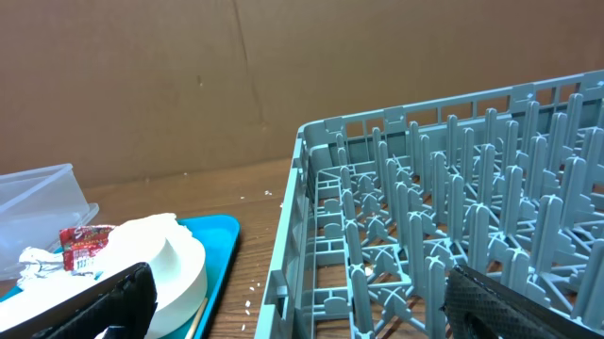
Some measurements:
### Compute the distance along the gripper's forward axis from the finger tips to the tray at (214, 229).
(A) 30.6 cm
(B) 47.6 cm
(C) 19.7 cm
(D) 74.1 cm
(A)

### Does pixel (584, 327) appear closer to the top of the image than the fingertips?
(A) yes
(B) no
(B)

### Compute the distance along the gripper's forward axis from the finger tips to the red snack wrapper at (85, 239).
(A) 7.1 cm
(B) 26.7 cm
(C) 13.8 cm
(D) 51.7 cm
(B)

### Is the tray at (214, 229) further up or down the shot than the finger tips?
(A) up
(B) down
(A)

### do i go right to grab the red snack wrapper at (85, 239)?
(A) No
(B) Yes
(A)

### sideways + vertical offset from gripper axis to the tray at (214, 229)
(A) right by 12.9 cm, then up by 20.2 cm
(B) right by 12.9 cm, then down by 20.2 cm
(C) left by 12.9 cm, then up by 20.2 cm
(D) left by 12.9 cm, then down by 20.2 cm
(D)

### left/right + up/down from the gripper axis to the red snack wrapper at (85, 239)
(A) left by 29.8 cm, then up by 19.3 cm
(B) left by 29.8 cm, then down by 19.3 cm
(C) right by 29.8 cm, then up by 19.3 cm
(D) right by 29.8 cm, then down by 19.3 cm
(B)

